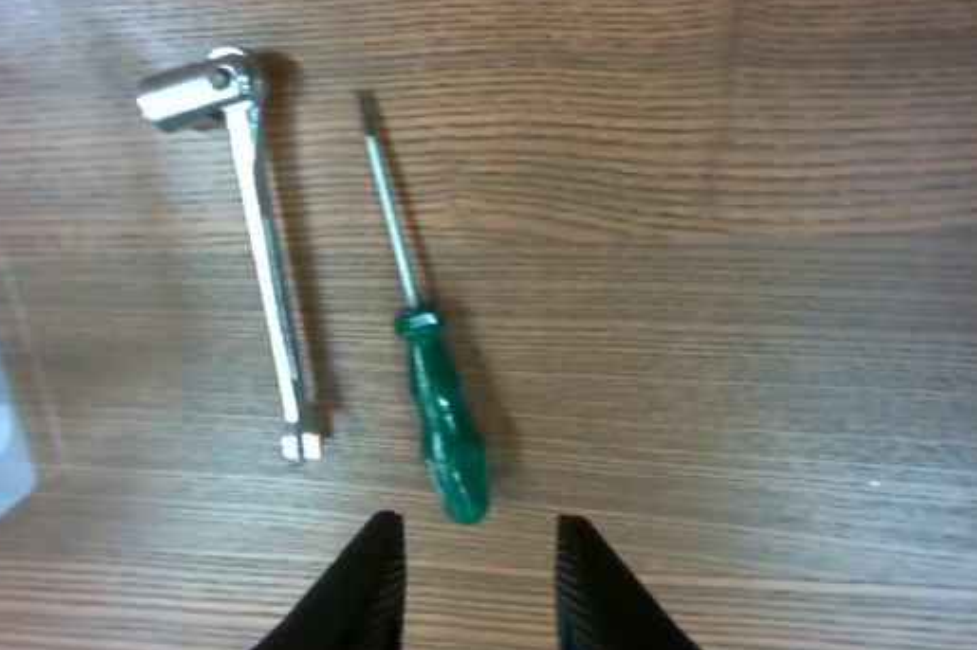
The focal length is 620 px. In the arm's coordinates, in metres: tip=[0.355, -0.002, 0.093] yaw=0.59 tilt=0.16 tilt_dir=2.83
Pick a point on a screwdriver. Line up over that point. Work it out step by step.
Screwdriver: pixel (454, 450)
Going straight down, the gripper lands at: (515, 330)
Offset right in the picture ≈ -0.017 m
Offset up in the picture ≈ -0.034 m
Picture right, in the arm's axes = (cos(yaw), sin(yaw)) = (cos(0.59), sin(0.59)) = (0.831, 0.556)
Picture up, in the arm's axes = (-sin(yaw), cos(yaw)) = (-0.556, 0.831)
Move = offset right × picture right + offset up × picture up = -0.017 × (0.831, 0.556) + (-0.034) × (-0.556, 0.831) = (0.005, -0.038) m
New position = tip + move = (0.355, -0.002) + (0.005, -0.038) = (0.360, -0.040) m
Length of the move = √(0.005² + (-0.038)²) = 0.038 m
Lined up already (within 0.02 m)? 0.038 ≥ 0.02, so no
